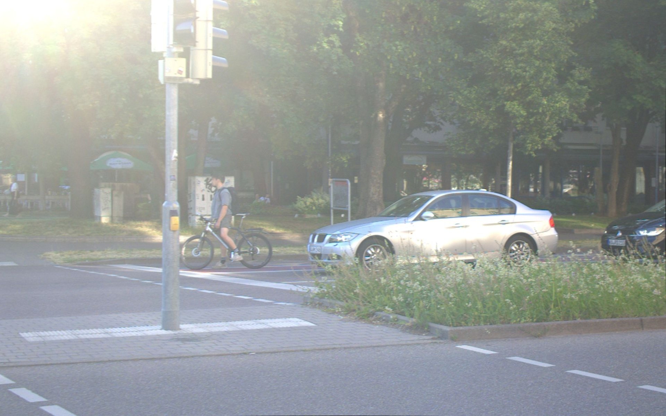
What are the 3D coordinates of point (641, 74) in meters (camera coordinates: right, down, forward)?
(8.83, -3.66, 33.79)

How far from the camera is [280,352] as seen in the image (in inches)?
391

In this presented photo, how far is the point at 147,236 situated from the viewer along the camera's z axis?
1242 inches

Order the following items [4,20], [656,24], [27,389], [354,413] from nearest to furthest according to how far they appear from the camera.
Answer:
[354,413] → [27,389] → [4,20] → [656,24]

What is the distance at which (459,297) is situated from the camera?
435 inches

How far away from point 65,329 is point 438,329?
3526 mm

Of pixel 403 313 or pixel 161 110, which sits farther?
pixel 161 110

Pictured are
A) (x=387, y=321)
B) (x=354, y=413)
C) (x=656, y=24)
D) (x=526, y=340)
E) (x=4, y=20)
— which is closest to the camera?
(x=354, y=413)

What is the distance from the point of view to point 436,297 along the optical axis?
11.6 metres

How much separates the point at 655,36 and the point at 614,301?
28815 mm

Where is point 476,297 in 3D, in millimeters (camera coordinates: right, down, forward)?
(1368, 878, 11147)

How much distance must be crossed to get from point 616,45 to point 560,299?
2821cm

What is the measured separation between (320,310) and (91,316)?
7.97 ft

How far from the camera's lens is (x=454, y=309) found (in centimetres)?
1082

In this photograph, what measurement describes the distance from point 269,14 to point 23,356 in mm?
20309

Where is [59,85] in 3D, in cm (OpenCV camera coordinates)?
(-675, -293, 2951)

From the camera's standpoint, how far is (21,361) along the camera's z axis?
9.34m

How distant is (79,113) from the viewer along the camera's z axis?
33.0 metres

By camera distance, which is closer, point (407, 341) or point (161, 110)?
point (407, 341)

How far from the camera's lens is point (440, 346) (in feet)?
33.9

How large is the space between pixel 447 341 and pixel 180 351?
2.37 metres

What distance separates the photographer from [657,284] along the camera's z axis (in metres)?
12.3

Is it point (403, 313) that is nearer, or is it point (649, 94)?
point (403, 313)
